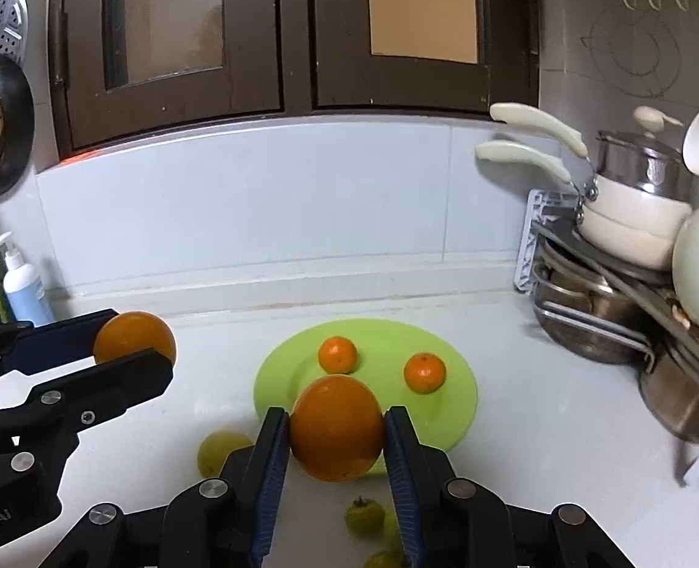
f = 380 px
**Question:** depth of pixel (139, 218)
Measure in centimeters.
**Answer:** Approx. 45.4 centimeters.

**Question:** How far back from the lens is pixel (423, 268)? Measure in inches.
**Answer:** Approx. 21.0 inches.

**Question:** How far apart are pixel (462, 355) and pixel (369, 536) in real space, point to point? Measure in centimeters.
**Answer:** Approx. 24.9 centimeters.

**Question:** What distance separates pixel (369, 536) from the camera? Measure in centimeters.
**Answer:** Approx. 23.3 centimeters.

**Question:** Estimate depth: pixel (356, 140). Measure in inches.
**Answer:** Approx. 17.9 inches.

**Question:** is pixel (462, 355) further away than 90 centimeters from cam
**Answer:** Nope.

